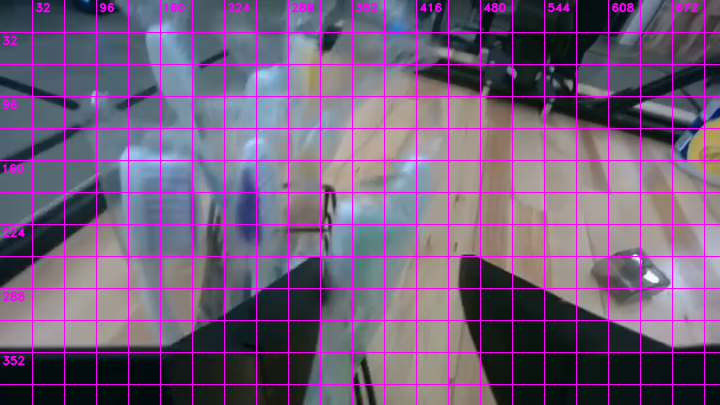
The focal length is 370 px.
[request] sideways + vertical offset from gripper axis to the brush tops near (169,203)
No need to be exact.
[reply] In the wrist camera view, aligning the jaws with the brush tops near (169,203) takes a move of 6 cm left and 2 cm up.
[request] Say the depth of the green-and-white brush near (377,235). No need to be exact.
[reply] The depth of the green-and-white brush near (377,235) is 10 cm.
